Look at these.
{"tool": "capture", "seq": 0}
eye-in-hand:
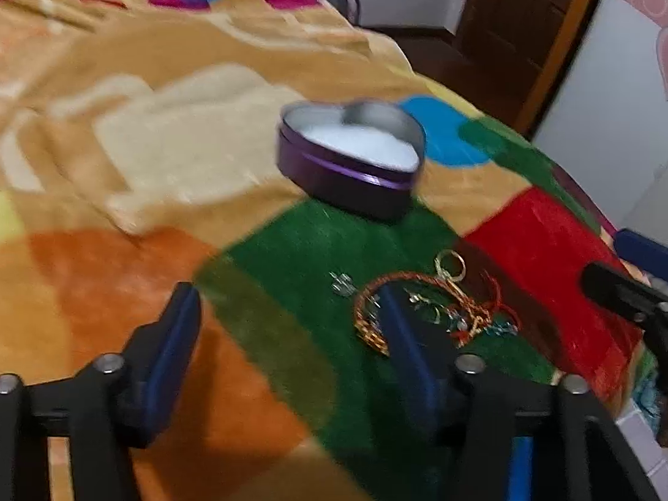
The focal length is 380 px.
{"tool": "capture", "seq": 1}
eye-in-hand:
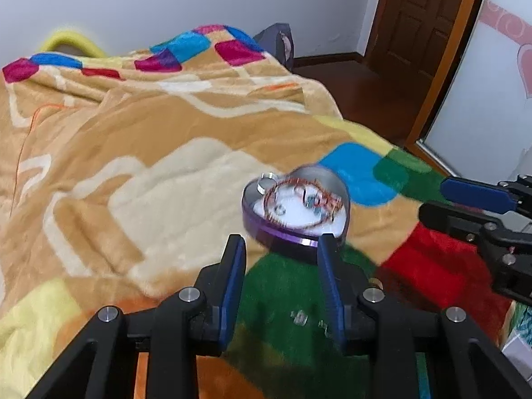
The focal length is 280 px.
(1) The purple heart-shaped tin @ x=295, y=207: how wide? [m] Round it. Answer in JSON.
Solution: {"answer_m": 0.10}
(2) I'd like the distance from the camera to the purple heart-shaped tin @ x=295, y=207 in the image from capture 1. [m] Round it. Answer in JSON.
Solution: {"answer_m": 0.26}
